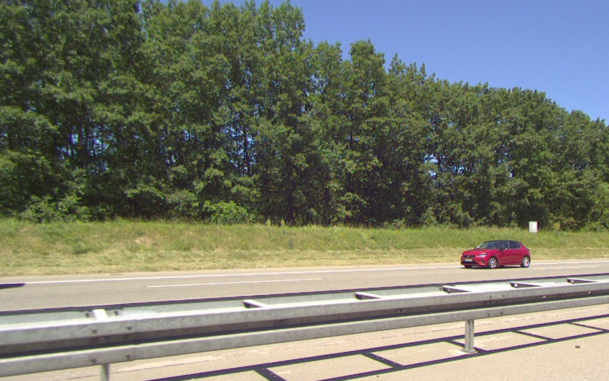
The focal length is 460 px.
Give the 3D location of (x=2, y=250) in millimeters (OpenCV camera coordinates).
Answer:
(-8446, 1629, 13176)

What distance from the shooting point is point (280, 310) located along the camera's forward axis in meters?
3.80

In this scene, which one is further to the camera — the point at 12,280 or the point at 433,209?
the point at 433,209

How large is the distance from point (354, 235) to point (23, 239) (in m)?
20.3

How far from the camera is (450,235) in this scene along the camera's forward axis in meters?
33.6

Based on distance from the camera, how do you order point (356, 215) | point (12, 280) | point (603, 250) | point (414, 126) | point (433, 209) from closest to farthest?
1. point (12, 280)
2. point (603, 250)
3. point (414, 126)
4. point (356, 215)
5. point (433, 209)

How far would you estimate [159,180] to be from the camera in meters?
34.9

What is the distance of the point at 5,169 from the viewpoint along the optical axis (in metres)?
29.5

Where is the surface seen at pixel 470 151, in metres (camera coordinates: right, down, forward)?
(18.12, -4.11, 49.15)

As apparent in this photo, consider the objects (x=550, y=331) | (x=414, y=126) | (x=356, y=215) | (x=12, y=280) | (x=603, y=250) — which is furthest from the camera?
(x=356, y=215)

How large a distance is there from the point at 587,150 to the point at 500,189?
53.9 ft

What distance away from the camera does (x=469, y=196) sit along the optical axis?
51.3 meters

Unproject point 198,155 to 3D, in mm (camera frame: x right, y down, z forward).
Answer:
(-8136, -2571, 36104)

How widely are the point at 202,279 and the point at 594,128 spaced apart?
67.0 meters

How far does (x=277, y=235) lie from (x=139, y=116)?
13842 millimetres

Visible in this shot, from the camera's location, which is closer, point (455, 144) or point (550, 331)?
point (550, 331)

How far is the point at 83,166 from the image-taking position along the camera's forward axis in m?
33.2

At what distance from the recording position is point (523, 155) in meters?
53.4

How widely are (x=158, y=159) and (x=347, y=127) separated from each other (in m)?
19.7

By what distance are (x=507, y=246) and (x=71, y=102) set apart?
1217 inches

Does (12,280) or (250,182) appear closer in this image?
(12,280)

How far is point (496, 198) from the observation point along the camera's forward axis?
179ft

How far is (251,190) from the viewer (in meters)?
38.0
